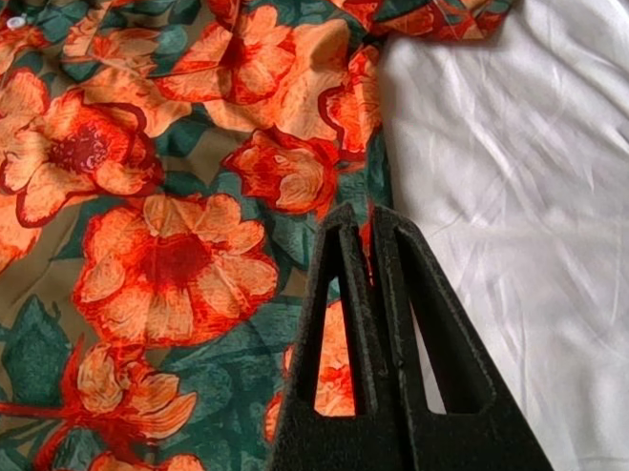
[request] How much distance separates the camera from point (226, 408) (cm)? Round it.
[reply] about 28 cm
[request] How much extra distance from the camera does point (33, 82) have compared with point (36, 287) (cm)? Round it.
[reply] about 8 cm
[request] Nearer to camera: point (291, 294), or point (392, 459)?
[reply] point (392, 459)
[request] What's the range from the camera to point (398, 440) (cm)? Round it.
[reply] about 8 cm
